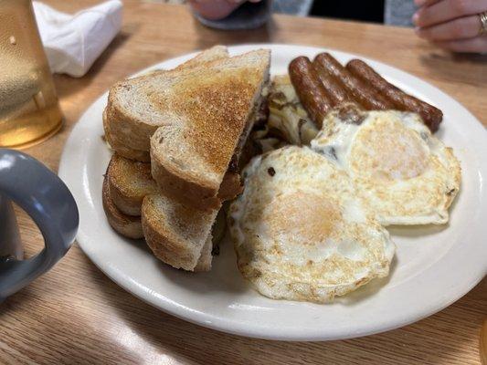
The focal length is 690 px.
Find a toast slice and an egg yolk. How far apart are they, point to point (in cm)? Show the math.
Toast slice: pixel (205, 126), depth ≈ 41.3 cm
Egg yolk: pixel (388, 151), depth ≈ 44.7 cm
Offset in the image plane ≈ 11.8 cm
Depth offset = 44.7 - 41.3 = 3.4 cm
Straight-line distance = sqrt(offset in the image plane^2 + depth offset^2) = sqrt(11.8^2 + 3.4^2) = 12.3 cm
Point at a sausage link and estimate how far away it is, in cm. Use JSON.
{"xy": [397, 94], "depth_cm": 47.6}
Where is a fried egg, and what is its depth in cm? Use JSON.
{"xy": [304, 228], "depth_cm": 39.9}
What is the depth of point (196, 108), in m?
0.423
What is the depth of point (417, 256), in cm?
39.9
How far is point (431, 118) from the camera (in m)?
0.466
